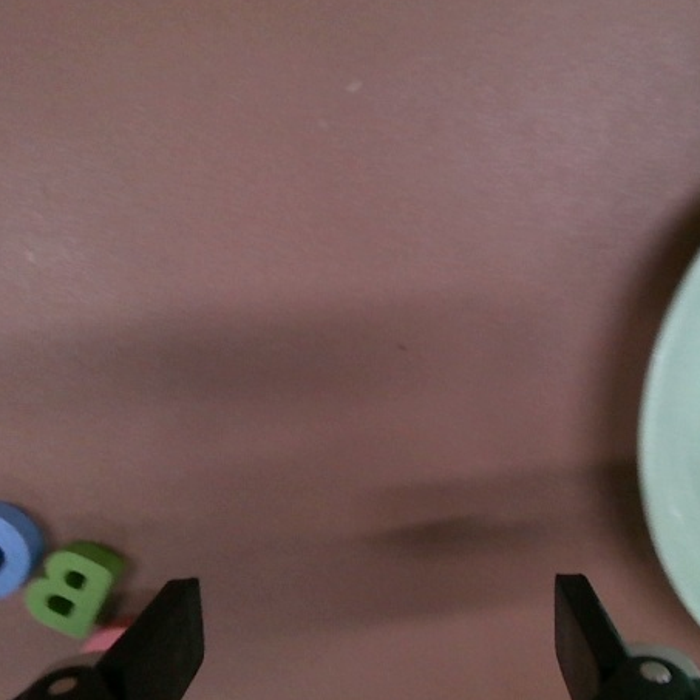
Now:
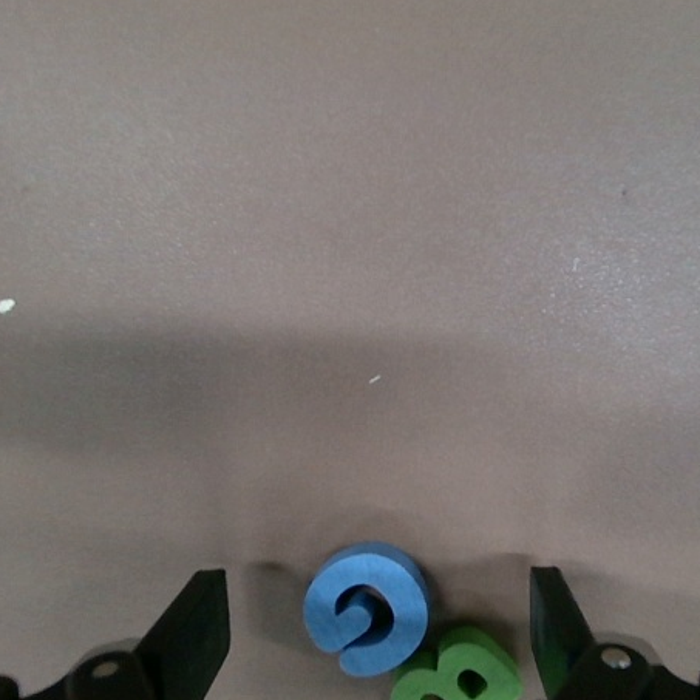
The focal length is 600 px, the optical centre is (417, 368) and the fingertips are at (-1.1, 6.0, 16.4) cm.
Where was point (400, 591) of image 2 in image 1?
[1, 532]
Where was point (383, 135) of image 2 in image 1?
out of view
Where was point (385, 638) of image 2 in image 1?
[5, 568]
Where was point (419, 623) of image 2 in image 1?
[22, 551]
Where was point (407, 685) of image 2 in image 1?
[34, 594]
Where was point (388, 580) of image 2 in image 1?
out of view
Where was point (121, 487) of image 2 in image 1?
out of view
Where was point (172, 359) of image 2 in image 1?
out of view
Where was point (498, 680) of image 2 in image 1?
[94, 573]
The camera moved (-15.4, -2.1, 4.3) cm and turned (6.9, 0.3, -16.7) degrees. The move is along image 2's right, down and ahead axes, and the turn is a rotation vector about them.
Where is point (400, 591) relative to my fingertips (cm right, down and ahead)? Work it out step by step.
Match in image 1: (1, 532)
Lens distortion: small
Corrected for the turn = (1, 532) rotated by (-6.9, -0.3, 16.7) degrees = (-57, 479)
Parallax in x = -57 - 400 = -457 px
Pixels from centre = -57 - 417 = -474 px
Depth = (focal length * move right - pixels from centre * move ahead) / parallax = (600 * (-15.4) - (-474) * 4.3) / (-457) = (-9240 - (-2038.2)) / (-457) = -7201.8 / (-457) = 15.8 cm
Right of the camera = (x - centre x) * depth / focal length = (400 - 417) * 15.8 / 600 = -0.4 cm
Down from the camera = (y - centre y) * depth / focal length = (591 - 368) * 15.8 / 600 = 5.9 cm
Offset = (right, down, depth) - fingertips = (-0.4, 5.9, 15.8) - (-1.1, 6.0, 16.4) = (0.7, -0.1, -0.6) cm
Would the fingertips close on that exact spot? yes
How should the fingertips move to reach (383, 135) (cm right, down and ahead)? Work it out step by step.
Match in image 1: out of view, so can't triangulate
Depth by eye ~ 15.5 cm
Right of the camera = (x - centre x) * depth / focal length = (383 - 417) * 15.5 / 600 = -0.9 cm
Down from the camera = (y - centre y) * depth / focal length = (135 - 368) * 15.5 / 600 = -6.0 cm
Offset = (right, down, depth) - fingertips = (-0.9, -6.0, 15.5) - (-1.1, 6.0, 16.4) = (0.2, -12.0, -0.9) cm
Would the fingertips close on that exact spot? no
